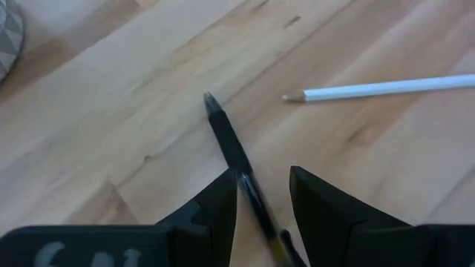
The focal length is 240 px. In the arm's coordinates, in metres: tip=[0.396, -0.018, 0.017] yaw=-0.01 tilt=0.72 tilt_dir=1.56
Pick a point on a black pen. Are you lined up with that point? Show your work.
Black pen: at (231, 144)
Where the gripper would land if lowered vertically: (259, 185)
Gap right in the image ≈ -0.014 m
Gap up in the image ≈ 0.021 m
Image right, in the arm's axes = (cos(yaw), sin(yaw)) = (cos(-0.01), sin(-0.01)) = (1.000, -0.010)
Image up, in the arm's axes = (-sin(yaw), cos(yaw)) = (0.010, 1.000)
Move = gap right * image right + gap up * image up = -0.014 * (1.000, -0.010) + 0.021 * (0.010, 1.000) = (-0.014, 0.021) m
Target = tip + move = (0.396, -0.018) + (-0.014, 0.021) = (0.382, 0.003) m
Length of the move = sqrt((-0.014)^2 + 0.021^2) = 0.025 m
Lined up (within 0.02 m)? 0.025 >= 0.02, so no
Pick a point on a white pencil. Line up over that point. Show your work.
White pencil: at (386, 88)
Where the gripper would land if lowered vertically: (259, 185)
Gap right in the image ≈ 0.078 m
Gap up in the image ≈ 0.057 m
Image right, in the arm's axes = (cos(yaw), sin(yaw)) = (cos(-0.01), sin(-0.01)) = (1.000, -0.010)
Image up, in the arm's axes = (-sin(yaw), cos(yaw)) = (0.010, 1.000)
Move = gap right * image right + gap up * image up = 0.078 * (1.000, -0.010) + 0.057 * (0.010, 1.000) = (0.079, 0.056) m
Target = tip + move = (0.396, -0.018) + (0.079, 0.056) = (0.475, 0.038) m
Length of the move = sqrt(0.079^2 + 0.056^2) = 0.097 m
Lined up before moving (within 0.02 m)? 0.097 >= 0.02, so no
